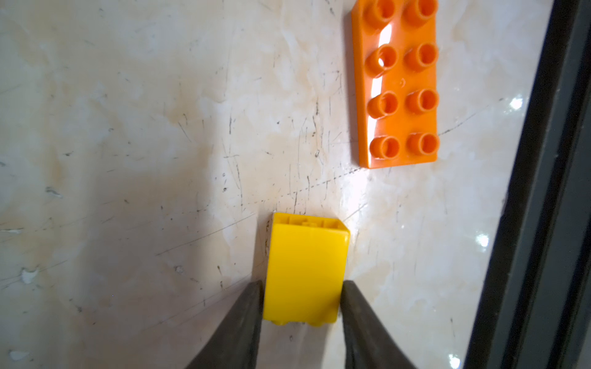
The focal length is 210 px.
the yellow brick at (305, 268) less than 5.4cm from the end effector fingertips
Yes.
